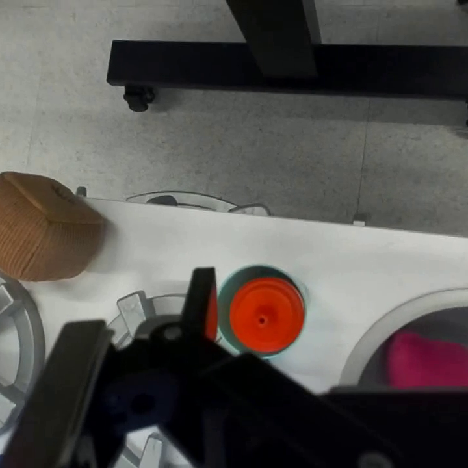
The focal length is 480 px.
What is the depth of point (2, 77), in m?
0.923
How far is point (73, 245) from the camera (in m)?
0.300
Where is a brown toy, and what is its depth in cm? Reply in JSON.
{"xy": [32, 226], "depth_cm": 27.8}
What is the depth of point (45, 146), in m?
0.891
